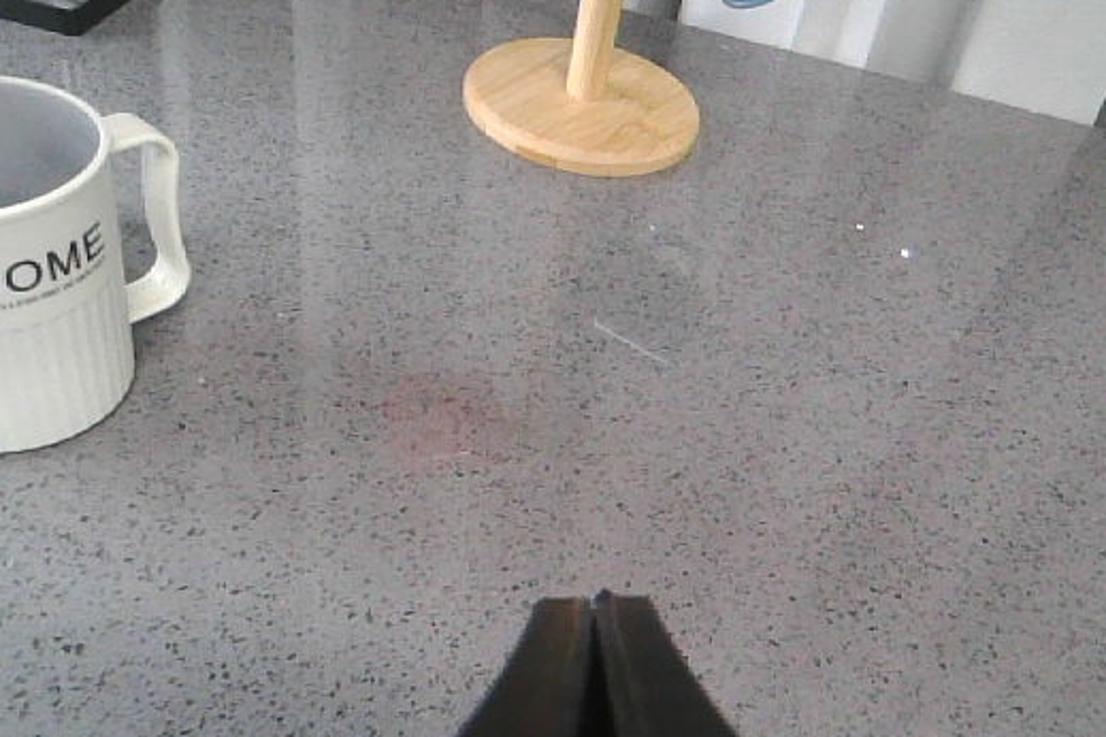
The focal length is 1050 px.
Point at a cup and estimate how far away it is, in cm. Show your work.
Location: (26, 301)
Edges: (52, 88), (52, 441)
Size in pixels = 441 − 88 = 353 px
True size ≈ 11.4 cm
Distance from the camera = focal length × true size ÷ size in pixels = 1050 × 11.4 ÷ 353 = 33.9 cm
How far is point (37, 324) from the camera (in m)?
0.32
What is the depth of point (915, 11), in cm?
67.2
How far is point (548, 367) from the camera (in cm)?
43.0
